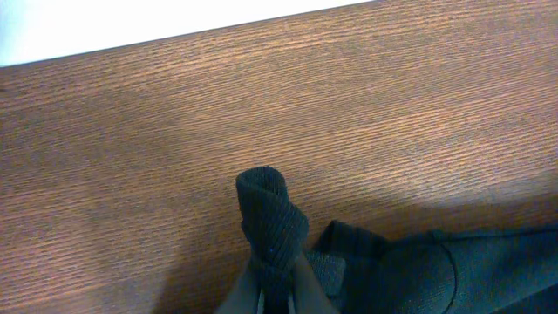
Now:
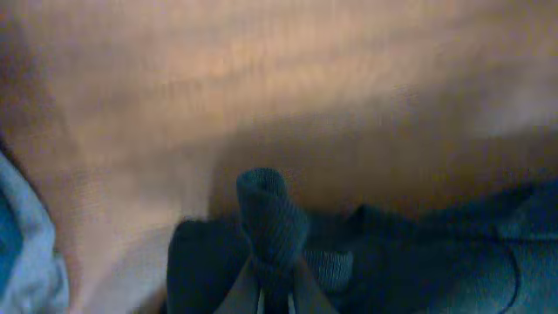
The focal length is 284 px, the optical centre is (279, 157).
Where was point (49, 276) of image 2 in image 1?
out of view
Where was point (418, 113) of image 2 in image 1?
[415, 230]
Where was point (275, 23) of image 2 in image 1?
[246, 124]
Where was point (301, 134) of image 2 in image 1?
hidden
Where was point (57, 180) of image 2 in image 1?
out of view
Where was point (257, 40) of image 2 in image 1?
[224, 143]
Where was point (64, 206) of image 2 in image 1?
out of view
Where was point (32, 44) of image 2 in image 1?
out of view
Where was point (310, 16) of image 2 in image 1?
[287, 116]
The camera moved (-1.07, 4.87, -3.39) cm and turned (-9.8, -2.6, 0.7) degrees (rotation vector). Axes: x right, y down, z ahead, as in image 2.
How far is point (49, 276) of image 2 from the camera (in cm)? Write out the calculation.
In image 1: out of view, so can't triangulate
Depth by eye ~ 20.6 cm
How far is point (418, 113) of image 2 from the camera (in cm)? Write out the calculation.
In image 1: (415, 230)
Lens distortion: small
Without the rotation = (415, 230) rotated by (9.8, 2.6, -0.7) degrees = (428, 179)
Shift in y = 179 - 113 = 66 px
Pixels from centre = 179 - 157 = 22 px
Depth = (focal length * move down - pixels from centre * move ahead) / shift = (284 * 4.87 - 22 * (-3.39)) / 66 = (1383.08 - (-74.58)) / 66 = 1457.66 / 66 = 22.1 cm
